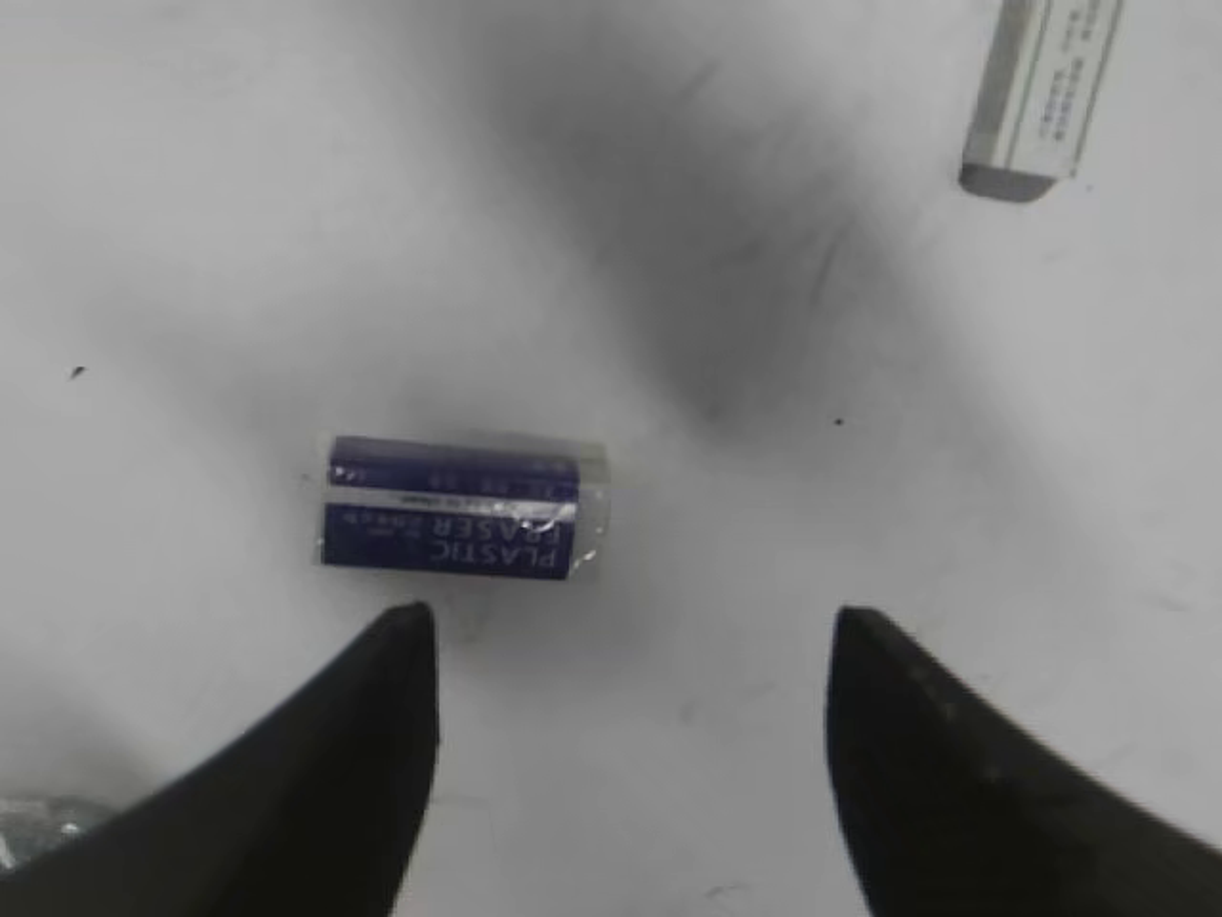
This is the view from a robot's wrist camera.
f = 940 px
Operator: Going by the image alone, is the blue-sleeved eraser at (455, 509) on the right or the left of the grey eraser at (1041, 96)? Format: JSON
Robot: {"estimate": "left"}
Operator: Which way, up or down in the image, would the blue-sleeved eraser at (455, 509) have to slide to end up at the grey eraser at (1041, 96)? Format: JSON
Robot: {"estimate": "up"}
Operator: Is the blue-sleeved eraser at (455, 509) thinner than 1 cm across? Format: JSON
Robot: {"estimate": false}
